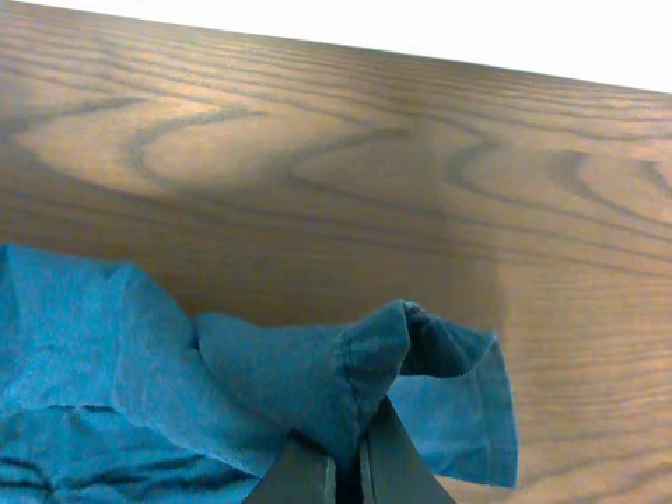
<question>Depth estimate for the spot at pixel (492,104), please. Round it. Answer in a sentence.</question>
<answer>From where the picture was taken, the spot at pixel (492,104) is about 36 centimetres away.</answer>
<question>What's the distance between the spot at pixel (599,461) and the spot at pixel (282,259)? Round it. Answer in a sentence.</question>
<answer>The spot at pixel (599,461) and the spot at pixel (282,259) are 28 centimetres apart.</answer>
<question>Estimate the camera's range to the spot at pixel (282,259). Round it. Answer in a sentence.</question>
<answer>The spot at pixel (282,259) is at a depth of 33 centimetres.</answer>
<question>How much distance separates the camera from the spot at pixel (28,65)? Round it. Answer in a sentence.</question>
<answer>The camera sees the spot at pixel (28,65) at a depth of 33 centimetres.</answer>
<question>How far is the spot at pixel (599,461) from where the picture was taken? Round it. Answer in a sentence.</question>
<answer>The camera is separated from the spot at pixel (599,461) by 34 centimetres.</answer>
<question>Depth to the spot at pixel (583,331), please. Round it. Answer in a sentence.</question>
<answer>The z-distance from the camera to the spot at pixel (583,331) is 35 centimetres.</answer>
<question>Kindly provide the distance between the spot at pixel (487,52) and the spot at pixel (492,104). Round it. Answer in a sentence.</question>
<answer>The distance separating the spot at pixel (487,52) and the spot at pixel (492,104) is roughly 4 centimetres.</answer>
